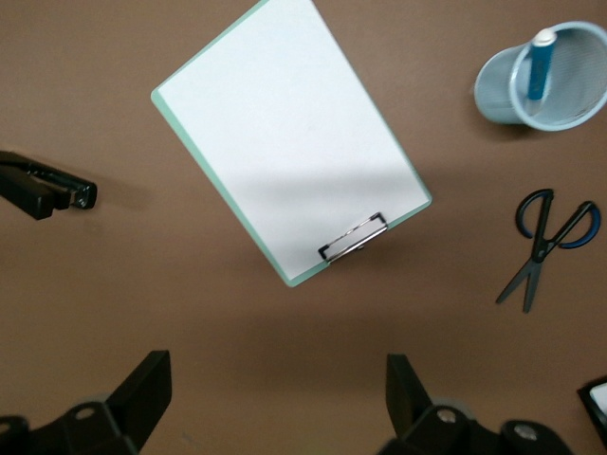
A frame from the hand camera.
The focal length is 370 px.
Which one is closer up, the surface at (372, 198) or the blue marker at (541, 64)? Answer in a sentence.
Checking the surface at (372, 198) against the blue marker at (541, 64), the one with less depth is the blue marker at (541, 64).
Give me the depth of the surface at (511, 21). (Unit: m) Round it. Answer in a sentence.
The surface at (511, 21) appears at a camera distance of 0.40 m.
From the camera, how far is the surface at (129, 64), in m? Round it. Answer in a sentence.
From the look of it, the surface at (129, 64) is 0.45 m from the camera.
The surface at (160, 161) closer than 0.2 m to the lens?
no
